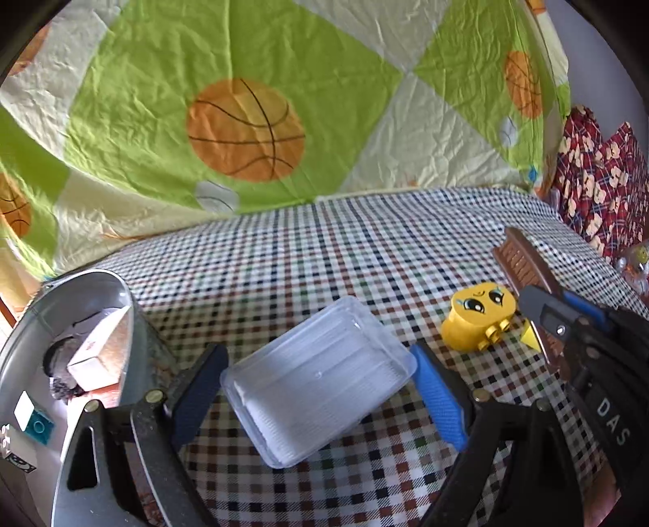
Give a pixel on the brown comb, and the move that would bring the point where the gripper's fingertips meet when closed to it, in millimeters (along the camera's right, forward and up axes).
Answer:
(523, 260), offset (120, -24, 45)

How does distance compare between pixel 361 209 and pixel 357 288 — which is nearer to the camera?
pixel 357 288

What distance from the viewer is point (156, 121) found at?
226 mm

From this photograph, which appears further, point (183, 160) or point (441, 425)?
point (183, 160)

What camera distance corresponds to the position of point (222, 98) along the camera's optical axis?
0.770 feet

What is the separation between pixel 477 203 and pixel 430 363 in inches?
14.69

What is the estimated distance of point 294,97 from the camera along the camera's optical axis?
0.257 m

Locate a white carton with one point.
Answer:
(99, 353)

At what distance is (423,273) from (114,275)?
0.280m

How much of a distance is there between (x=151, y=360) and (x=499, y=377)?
232 mm

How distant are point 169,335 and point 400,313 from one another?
0.204 m

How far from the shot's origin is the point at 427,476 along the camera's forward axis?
9.4 centimetres

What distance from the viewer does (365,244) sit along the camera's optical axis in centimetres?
27.9

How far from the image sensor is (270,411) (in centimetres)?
8.9

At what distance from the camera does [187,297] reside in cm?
23.1

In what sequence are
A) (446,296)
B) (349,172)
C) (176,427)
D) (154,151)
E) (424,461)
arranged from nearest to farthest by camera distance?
1. (176,427)
2. (424,461)
3. (446,296)
4. (154,151)
5. (349,172)

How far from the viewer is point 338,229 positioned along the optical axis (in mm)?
307

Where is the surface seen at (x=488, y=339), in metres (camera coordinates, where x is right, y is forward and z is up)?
(0.128, 0.149, -0.047)

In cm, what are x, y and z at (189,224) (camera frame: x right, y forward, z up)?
(-20.7, 35.8, 8.5)

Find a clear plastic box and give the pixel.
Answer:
[319, 381]

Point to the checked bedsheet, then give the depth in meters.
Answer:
[365,243], 0.280 meters
